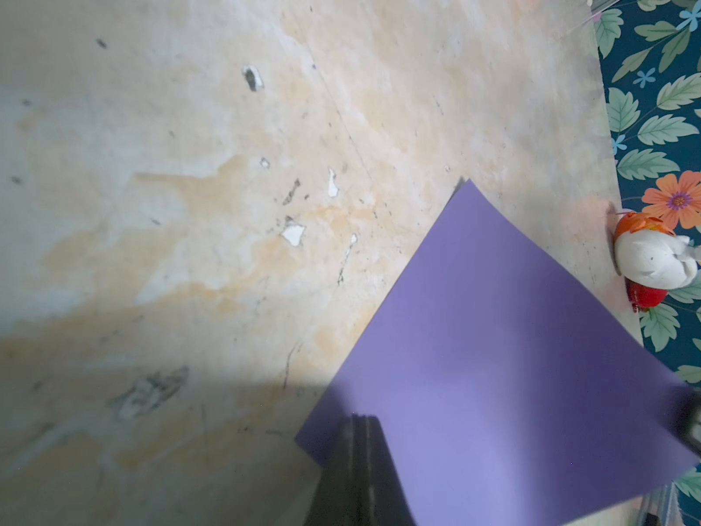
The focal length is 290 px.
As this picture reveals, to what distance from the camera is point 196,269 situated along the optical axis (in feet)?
0.252

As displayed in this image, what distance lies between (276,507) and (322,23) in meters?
0.149

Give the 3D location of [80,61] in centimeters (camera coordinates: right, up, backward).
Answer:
(-6.0, 4.2, -6.8)

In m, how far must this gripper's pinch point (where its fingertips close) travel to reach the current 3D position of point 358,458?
0.021

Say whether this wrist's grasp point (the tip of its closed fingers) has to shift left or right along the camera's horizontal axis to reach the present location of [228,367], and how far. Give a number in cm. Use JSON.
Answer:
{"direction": "left", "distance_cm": 3.6}

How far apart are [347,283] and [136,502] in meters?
0.072

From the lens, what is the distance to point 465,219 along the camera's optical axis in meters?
0.144

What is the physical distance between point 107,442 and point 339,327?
0.198ft

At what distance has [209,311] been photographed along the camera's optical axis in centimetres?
7.7

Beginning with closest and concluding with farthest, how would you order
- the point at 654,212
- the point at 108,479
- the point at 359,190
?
the point at 108,479
the point at 359,190
the point at 654,212

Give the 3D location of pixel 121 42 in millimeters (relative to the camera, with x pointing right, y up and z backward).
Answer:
(-54, 49, -73)

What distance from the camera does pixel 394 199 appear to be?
0.122 metres

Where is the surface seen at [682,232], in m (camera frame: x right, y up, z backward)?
(0.557, 0.047, -0.464)

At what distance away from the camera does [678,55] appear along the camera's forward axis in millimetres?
449

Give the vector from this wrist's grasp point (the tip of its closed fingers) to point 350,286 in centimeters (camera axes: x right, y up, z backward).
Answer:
(-0.5, 4.3, -0.8)

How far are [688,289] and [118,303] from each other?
2.353 ft

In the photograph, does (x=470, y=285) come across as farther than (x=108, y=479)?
Yes

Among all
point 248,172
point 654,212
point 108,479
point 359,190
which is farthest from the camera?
point 654,212

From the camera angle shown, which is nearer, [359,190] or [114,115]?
[114,115]

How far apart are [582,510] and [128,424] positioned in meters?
0.190

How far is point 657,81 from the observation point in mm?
469

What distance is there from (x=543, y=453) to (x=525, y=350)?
0.044 m

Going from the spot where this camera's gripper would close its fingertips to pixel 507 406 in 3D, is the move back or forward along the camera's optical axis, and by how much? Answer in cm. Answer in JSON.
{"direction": "forward", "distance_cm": 3.3}

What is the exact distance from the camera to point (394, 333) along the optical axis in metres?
0.109

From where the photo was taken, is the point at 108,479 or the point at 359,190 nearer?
the point at 108,479

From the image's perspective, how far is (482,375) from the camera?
124 mm

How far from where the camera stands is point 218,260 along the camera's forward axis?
80 mm
